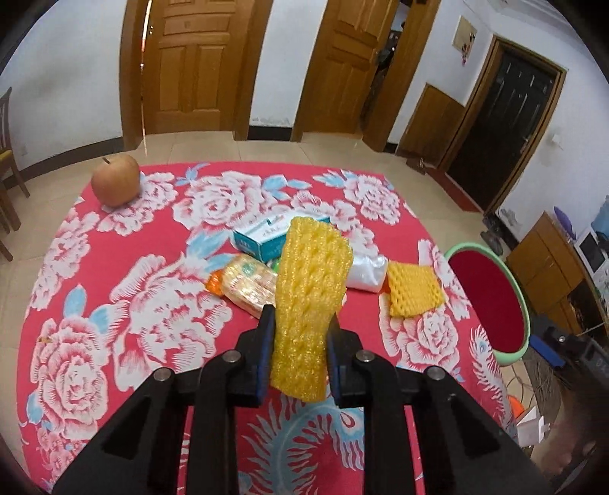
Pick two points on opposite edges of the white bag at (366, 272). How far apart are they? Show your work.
Physical span ≈ 3.3 cm
Opposite edges: (363, 290), (370, 257)
Span in the image = √((370 − 363)² + (290 − 257)²) = 34 px
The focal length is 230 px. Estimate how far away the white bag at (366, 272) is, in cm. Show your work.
Depth = focal length × physical span ÷ span in the image = 230 × 3.3 ÷ 34 = 22.3 cm
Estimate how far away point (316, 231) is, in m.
0.105
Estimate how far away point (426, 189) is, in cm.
181.9
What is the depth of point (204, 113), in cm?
151.3
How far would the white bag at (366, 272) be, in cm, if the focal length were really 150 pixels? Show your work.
Depth = focal length × physical span ÷ span in the image = 150 × 3.3 ÷ 34 = 14.6 cm
